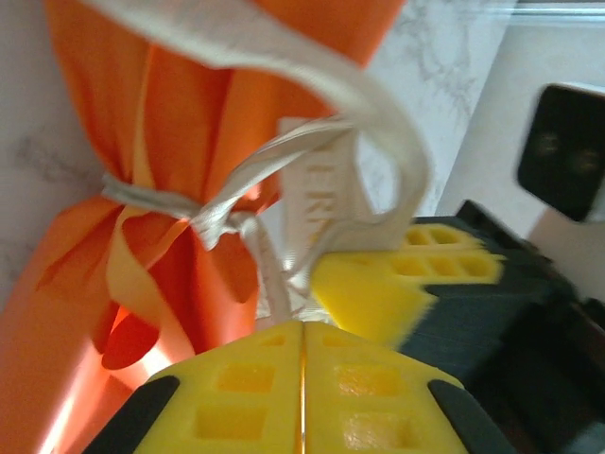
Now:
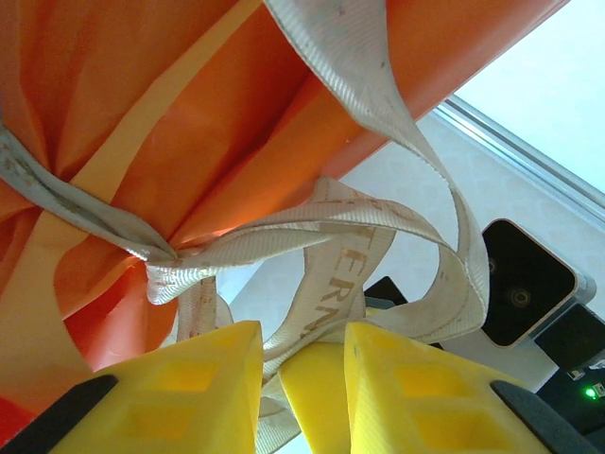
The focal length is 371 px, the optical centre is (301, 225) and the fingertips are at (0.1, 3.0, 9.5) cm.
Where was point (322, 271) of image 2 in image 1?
[295, 189]
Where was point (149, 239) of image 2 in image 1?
[185, 205]
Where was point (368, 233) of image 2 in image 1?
[326, 147]
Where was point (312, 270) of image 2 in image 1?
[287, 191]
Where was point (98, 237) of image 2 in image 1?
[157, 212]
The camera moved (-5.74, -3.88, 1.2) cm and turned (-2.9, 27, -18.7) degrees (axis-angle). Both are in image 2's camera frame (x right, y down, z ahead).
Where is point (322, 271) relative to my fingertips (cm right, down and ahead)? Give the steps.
Same point in image 1: (295, 189)
Lens distortion: small
Without the rotation = (295, 189) rotated by (2.9, -27, 18.7) degrees = (125, 133)
Disparity in x = 125 - 322 = -197 px
Pixels from centre = 125 - 301 = -176 px
Depth = (focal length * move right - pixels from centre * move ahead) / disparity = (371 * (-5.74) - (-176) * 1.2) / (-197) = (-2129.54 - (-211.2)) / (-197) = -1918.34 / (-197) = 9.7 cm
Right of the camera = (x - centre x) * depth / focal length = (322 - 301) * 9.7 / 371 = 0.5 cm
Down from the camera = (y - centre y) * depth / focal length = (271 - 225) * 9.7 / 371 = 1.2 cm
From the fingertips = (right, down, depth) - fingertips = (0.5, 1.2, 9.7) - (0.1, 3.0, 9.5) = (0.4, -1.8, 0.2) cm
Between the fingers? maybe
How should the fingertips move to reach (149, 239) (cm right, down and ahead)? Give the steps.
Same point in image 1: (185, 205)
Lens distortion: small
Without the rotation = (185, 205) rotated by (2.9, -27, 18.7) degrees = (-37, 93)
Disparity in x = -37 - 149 = -186 px
Pixels from centre = -37 - 301 = -338 px
Depth = (focal length * move right - pixels from centre * move ahead) / disparity = (371 * (-5.74) - (-338) * 1.2) / (-186) = (-2129.54 - (-405.6)) / (-186) = -1723.94 / (-186) = 9.3 cm
Right of the camera = (x - centre x) * depth / focal length = (149 - 301) * 9.3 / 371 = -3.8 cm
Down from the camera = (y - centre y) * depth / focal length = (239 - 225) * 9.3 / 371 = 0.4 cm
From the fingertips = (right, down, depth) - fingertips = (-3.8, 0.4, 9.3) - (0.1, 3.0, 9.5) = (-3.9, -2.6, -0.2) cm
Between the fingers? no
